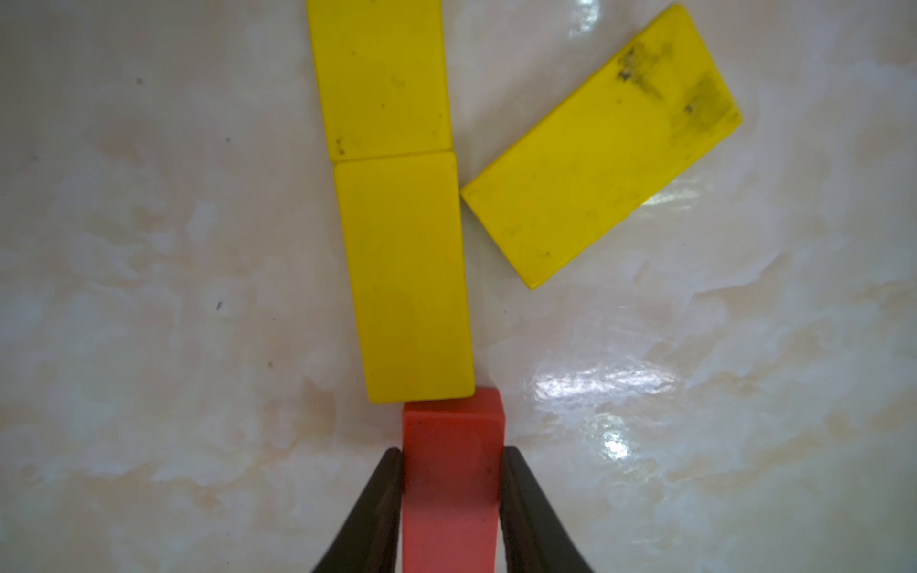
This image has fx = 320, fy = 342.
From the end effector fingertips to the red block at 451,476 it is 0.005 m.
